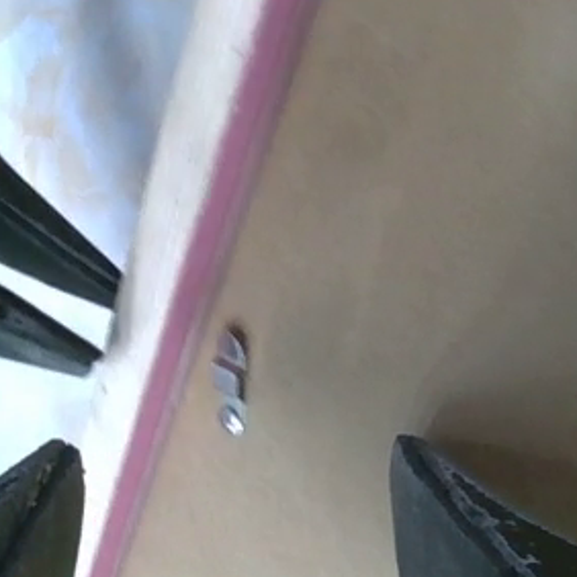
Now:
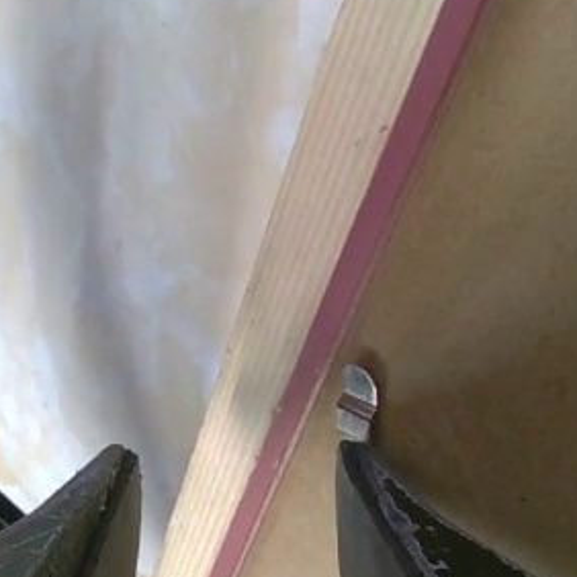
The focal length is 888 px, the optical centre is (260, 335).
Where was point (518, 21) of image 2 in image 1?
out of view
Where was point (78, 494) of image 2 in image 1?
on the gripper
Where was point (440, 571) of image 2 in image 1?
on the gripper
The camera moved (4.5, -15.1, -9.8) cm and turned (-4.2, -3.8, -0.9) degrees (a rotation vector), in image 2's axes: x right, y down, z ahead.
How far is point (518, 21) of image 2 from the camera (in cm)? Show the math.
In image 1: out of view, so can't triangulate
Estimated depth ≈ 11.0 cm
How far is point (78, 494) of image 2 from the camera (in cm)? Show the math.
In image 1: it moves with the camera, so can't triangulate
Estimated depth ≈ 11.4 cm
